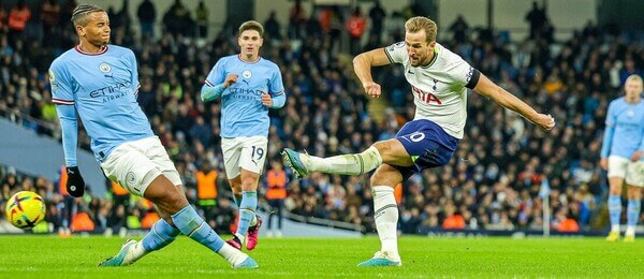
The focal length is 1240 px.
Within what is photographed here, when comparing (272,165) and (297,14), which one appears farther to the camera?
(297,14)

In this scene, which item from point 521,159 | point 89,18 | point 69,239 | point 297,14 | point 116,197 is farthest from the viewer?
point 297,14

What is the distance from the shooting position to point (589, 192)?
30.7 metres

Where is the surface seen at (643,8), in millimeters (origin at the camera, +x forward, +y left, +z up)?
(40406, -10508, 4298)

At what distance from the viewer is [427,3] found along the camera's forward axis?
131ft

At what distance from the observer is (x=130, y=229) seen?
1039 inches

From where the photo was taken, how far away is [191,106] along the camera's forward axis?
31.2 m

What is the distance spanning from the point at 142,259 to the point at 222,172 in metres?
16.8

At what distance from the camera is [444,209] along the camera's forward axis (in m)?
29.6

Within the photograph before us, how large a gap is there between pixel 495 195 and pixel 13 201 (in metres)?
19.2

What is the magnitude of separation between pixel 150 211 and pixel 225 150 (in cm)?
1154

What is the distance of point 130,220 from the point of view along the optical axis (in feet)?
87.2

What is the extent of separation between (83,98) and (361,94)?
25251 mm

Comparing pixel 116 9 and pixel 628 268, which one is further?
pixel 116 9

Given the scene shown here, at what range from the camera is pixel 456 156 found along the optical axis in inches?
1276

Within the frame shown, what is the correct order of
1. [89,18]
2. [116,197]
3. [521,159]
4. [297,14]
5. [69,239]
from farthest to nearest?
[297,14] > [521,159] > [116,197] > [69,239] > [89,18]

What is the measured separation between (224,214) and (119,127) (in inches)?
641

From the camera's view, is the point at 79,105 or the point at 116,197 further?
the point at 116,197

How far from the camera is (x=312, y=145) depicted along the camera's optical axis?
1231 inches

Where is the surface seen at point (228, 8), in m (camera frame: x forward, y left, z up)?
(38.53, 2.93, 4.10)

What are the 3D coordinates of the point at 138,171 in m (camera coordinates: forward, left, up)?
(10.21, 1.51, -0.26)

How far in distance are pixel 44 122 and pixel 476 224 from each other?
10.6 meters

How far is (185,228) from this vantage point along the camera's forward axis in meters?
10.3
